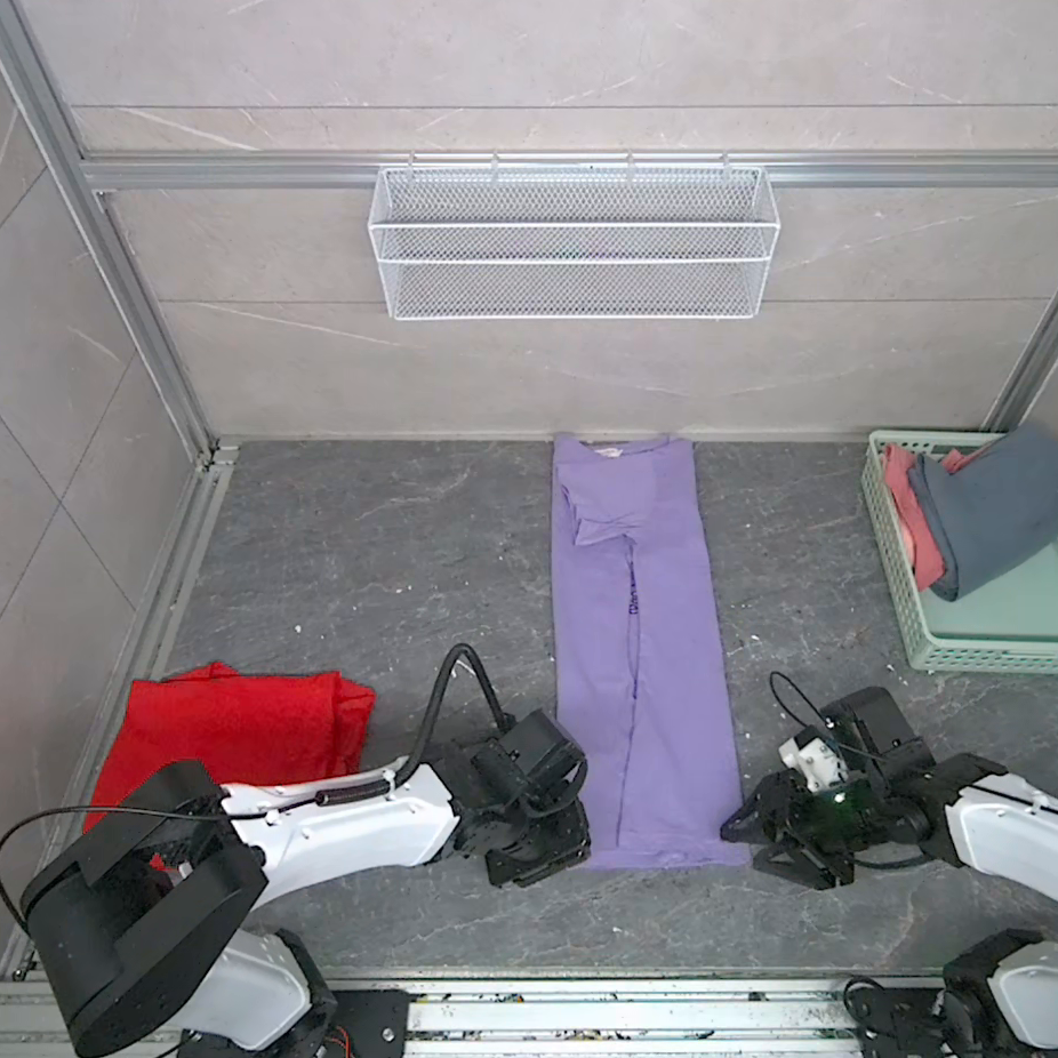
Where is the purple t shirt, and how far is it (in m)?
(648, 716), 0.941 m
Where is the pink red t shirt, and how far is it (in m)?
(927, 551), 1.015 m
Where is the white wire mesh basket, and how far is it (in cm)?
(631, 232), 98.2 cm
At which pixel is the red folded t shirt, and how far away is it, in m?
(309, 729), 0.898 m
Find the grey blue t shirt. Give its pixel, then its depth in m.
(1002, 510), 1.014 m
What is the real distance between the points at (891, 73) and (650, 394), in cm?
49.0
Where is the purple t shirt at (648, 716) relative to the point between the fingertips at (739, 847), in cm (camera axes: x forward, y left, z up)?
9.7, 8.3, 10.8
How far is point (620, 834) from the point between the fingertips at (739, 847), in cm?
12.0
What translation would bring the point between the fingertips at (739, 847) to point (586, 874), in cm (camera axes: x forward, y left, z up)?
0.2, 15.5, -2.9
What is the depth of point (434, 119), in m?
0.90
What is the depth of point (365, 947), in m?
0.80
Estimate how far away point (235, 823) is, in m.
0.47
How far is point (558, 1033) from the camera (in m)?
0.76
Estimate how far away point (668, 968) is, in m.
0.80
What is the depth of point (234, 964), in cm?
53.9
